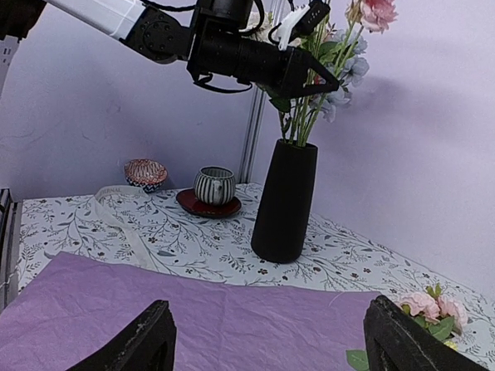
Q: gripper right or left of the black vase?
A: Left
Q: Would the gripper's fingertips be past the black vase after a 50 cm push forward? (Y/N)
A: Y
